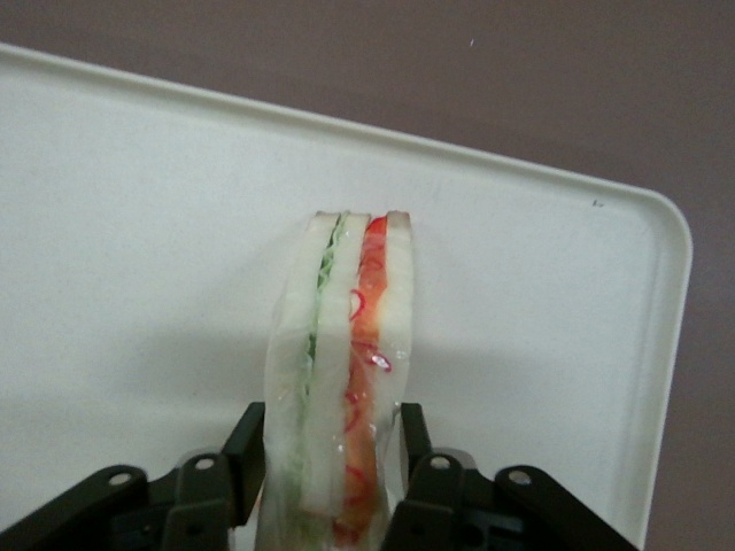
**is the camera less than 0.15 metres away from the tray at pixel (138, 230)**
nope

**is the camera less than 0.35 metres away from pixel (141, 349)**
yep

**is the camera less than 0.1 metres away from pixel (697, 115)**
nope

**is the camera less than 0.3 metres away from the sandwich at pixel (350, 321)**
yep

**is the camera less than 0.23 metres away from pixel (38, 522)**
yep

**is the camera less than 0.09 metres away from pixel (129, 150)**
nope

